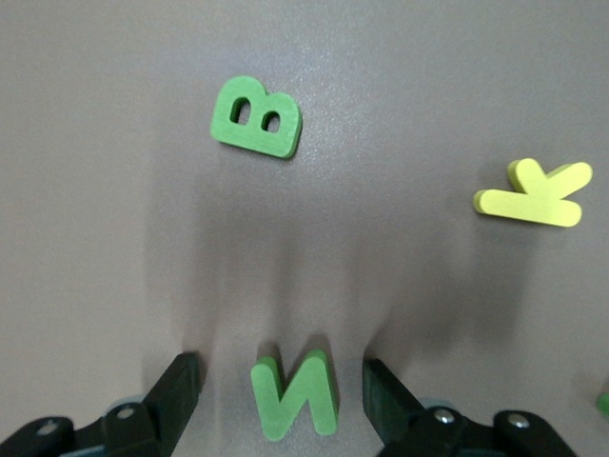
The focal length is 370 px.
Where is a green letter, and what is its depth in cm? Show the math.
Pixel: (280, 408)
Edges: (255, 401), (333, 391)
Span in pixels = sqrt((333 - 255)^2 + (401 - 391)^2) = 79 px
True span: about 3.0 cm
Depth = focal length * true span / span in pixels = 370 * 3.0 / 79 = 14.1 cm
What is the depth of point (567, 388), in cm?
13.6
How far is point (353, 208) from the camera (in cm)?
13.8
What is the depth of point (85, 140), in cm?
14.5
